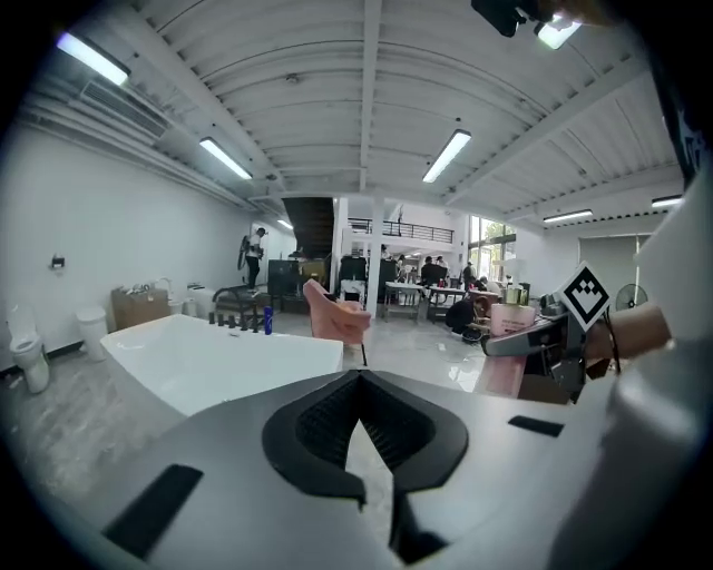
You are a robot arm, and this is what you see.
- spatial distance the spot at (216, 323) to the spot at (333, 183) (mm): 3512
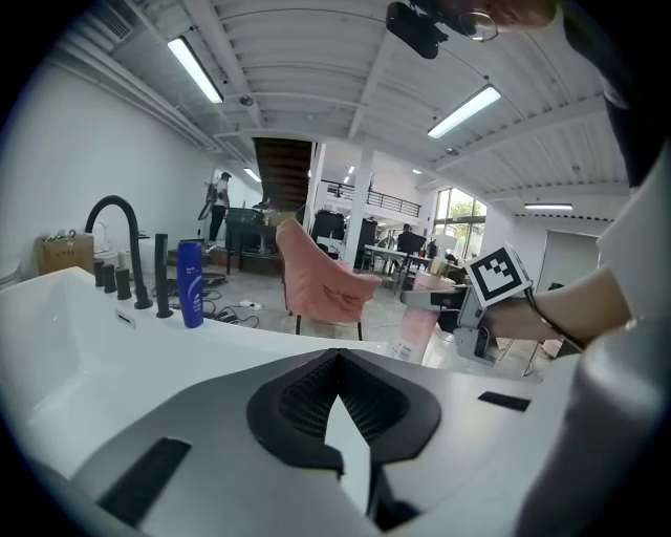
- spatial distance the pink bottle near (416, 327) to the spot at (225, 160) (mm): 5734
